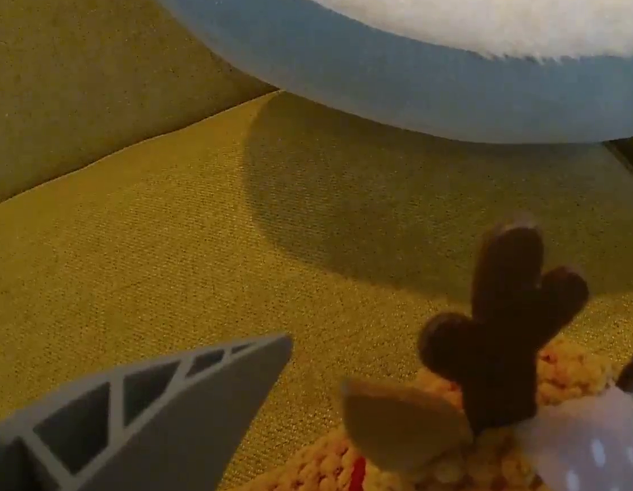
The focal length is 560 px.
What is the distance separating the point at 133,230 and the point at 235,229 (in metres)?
0.074

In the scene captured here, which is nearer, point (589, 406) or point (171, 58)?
point (589, 406)

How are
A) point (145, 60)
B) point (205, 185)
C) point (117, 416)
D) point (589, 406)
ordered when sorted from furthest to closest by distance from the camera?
point (145, 60) > point (205, 185) > point (589, 406) > point (117, 416)

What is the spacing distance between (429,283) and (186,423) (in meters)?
0.201

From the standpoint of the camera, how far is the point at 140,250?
0.355 m

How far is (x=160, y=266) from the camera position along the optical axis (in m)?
0.339

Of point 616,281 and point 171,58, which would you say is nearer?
point 616,281

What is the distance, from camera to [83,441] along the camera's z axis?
0.275 feet

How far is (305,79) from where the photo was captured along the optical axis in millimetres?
245

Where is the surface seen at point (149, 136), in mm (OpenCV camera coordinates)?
(-148, -93, 508)

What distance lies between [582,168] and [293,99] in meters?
0.219

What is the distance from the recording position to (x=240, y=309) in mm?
300

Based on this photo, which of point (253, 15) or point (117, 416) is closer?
point (117, 416)

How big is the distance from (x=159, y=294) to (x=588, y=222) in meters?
0.240

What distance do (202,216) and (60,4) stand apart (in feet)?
0.856

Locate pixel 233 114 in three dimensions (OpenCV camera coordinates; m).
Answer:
(-0.068, -0.101, 0.449)

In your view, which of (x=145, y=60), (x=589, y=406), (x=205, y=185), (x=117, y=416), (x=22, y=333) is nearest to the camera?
(x=117, y=416)

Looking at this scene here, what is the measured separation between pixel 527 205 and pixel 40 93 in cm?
42.0

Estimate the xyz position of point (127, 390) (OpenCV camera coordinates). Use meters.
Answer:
(-0.028, 0.022, 0.088)

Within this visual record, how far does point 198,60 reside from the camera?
19.27 inches

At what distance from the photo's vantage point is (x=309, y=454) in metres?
0.168

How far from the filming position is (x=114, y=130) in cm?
50.5

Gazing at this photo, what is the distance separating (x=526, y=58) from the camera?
0.665 ft
